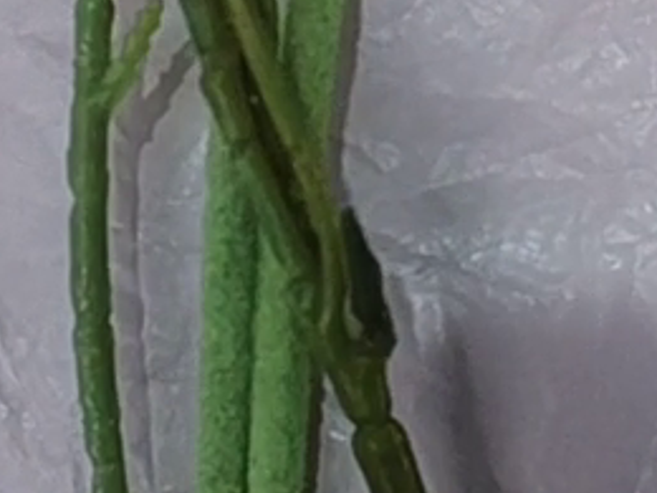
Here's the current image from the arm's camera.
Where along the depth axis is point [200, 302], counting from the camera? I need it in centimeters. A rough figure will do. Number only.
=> 10
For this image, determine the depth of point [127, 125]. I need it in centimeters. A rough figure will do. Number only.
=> 11
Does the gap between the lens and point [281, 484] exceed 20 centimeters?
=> no
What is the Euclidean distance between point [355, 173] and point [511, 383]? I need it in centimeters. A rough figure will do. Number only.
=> 3
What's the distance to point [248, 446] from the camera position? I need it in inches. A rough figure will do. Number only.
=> 4
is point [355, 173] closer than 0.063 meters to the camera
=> no
